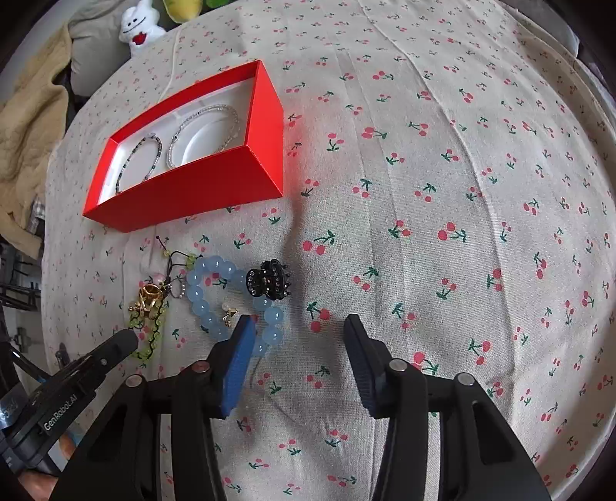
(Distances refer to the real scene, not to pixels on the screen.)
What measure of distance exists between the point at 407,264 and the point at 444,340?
0.156 ft

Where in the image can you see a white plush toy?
(141,27)

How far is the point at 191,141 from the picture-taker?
14.8 cm

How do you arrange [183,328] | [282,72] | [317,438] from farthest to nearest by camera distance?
[282,72], [183,328], [317,438]

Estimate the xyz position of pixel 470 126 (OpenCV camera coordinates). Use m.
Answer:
(0.127, -0.101, 0.122)

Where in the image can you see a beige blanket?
(27, 127)

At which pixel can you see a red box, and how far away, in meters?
[192,196], 0.143 meters

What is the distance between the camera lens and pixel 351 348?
0.331 ft

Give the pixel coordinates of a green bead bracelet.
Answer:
[153,335]

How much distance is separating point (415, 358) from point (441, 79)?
0.221 m

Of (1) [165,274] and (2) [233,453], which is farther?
(1) [165,274]

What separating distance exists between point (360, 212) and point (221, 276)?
0.098 metres

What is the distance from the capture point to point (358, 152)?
141 mm

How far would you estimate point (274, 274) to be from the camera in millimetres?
128

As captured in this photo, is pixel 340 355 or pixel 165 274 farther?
pixel 165 274

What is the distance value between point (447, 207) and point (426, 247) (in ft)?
0.098

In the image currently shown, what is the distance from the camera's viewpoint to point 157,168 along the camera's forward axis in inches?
5.95

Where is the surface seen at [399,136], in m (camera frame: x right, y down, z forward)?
(0.067, -0.085, 0.136)

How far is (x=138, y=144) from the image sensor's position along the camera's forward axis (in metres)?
0.165

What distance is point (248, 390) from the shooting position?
0.411 ft

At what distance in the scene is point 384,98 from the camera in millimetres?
147

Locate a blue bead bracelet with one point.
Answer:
(200, 304)
